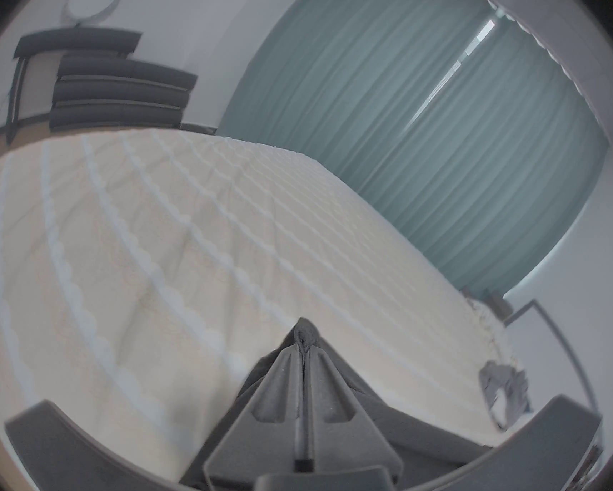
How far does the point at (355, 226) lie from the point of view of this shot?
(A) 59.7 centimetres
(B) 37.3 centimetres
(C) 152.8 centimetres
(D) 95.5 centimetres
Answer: (A) 59.7 centimetres
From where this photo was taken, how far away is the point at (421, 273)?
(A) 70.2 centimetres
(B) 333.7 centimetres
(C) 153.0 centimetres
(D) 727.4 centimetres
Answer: (A) 70.2 centimetres
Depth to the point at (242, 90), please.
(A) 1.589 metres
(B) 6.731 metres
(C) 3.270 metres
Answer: (A) 1.589 metres
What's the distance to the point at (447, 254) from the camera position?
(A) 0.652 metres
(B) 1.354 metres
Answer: (B) 1.354 metres
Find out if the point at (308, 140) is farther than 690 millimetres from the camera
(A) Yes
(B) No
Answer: (A) Yes
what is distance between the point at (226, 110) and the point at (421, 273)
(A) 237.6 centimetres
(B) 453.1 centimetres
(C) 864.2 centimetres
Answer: (A) 237.6 centimetres
